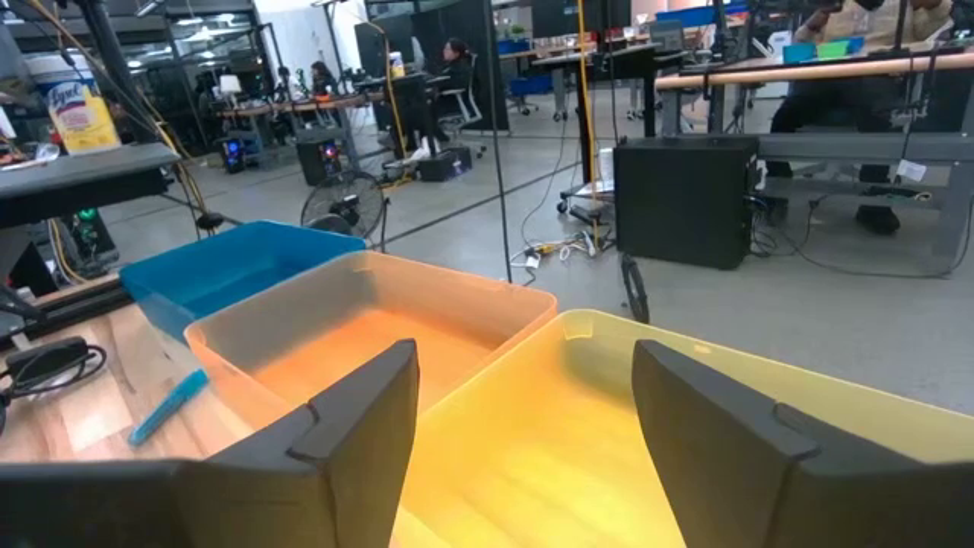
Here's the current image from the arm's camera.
**Forward gap along the gripper's axis between gripper tips and the yellow tray at (533, 472)?
A: 5.6 in
B: 11.6 in
C: 2.7 in
D: 1.3 in**
A

**how much to nudge the hand left or right for the yellow tray at (533, 472)
A: 0.8 in to the left
B: 0.8 in to the right**
B

**To line the hand up with the blue marker, how far left or right, and how far up or down?
A: 10.6 in to the right / 7.4 in up
B: 10.6 in to the left / 7.4 in up
C: 10.6 in to the left / 7.4 in down
D: 10.6 in to the right / 7.4 in down**
C

**In its own camera frame, must the tool tip rise or drop to point straight at the yellow tray at (533, 472)?
A: up
B: down**
B

